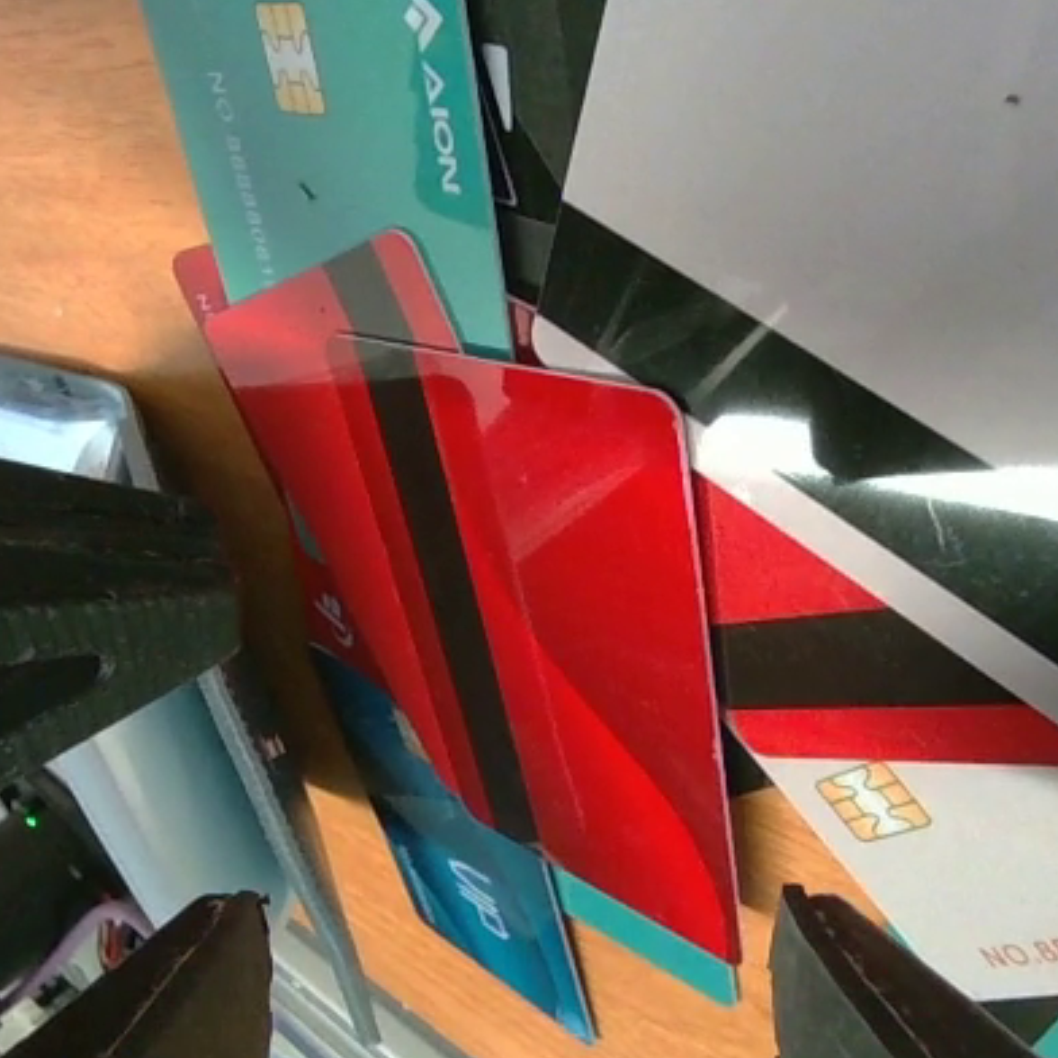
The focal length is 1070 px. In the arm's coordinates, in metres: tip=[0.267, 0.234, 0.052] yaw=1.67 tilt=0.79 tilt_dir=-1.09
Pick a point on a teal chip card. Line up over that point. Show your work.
Teal chip card: at (319, 68)
Where the gripper would land: (759, 714)
Error right in the image ≈ -0.061 m
Error up in the image ≈ 0.055 m
Image right, in the arm's axes = (cos(yaw), sin(yaw)) = (cos(1.67), sin(1.67)) = (-0.099, 0.995)
Image up, in the arm's axes = (-sin(yaw), cos(yaw)) = (-0.995, -0.099)
Move = error right * image right + error up * image up = -0.061 * (-0.099, 0.995) + 0.055 * (-0.995, -0.099) = (-0.049, -0.066) m
Target = tip + move = (0.267, 0.234) + (-0.049, -0.066) = (0.218, 0.168) m
Distance to move = sqrt((-0.049)^2 + (-0.066)^2) = 0.082 m
Lined up before moving (within 0.02 m)? 0.082 >= 0.02, so no
